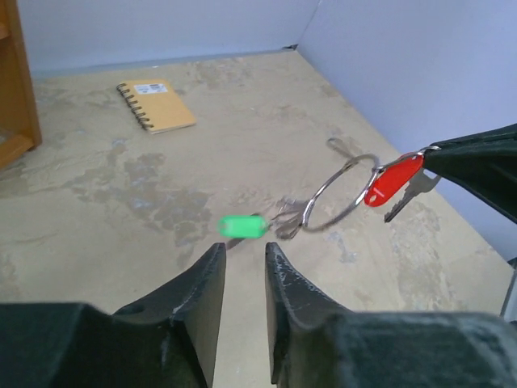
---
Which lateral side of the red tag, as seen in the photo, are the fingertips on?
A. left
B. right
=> A.
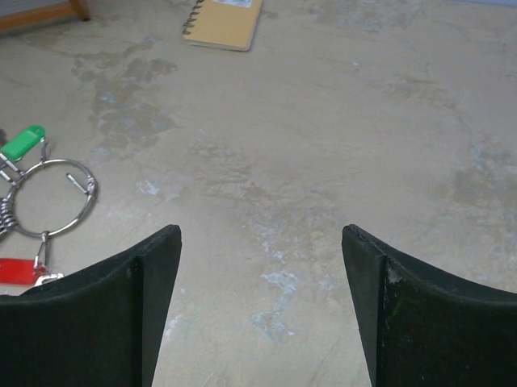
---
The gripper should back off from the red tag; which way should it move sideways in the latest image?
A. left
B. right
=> B.
